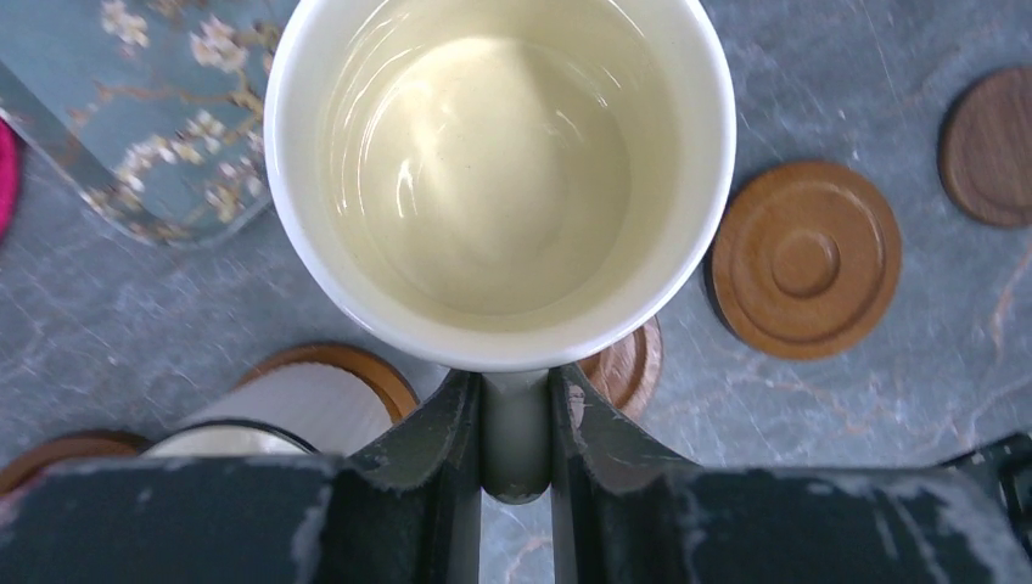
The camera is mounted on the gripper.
The breadth of the brown coaster at (x=807, y=252) is about 106 mm.
From the camera's viewpoint, the farther of the white cup at (x=553, y=295) and the orange coaster at (x=621, y=370) is the orange coaster.
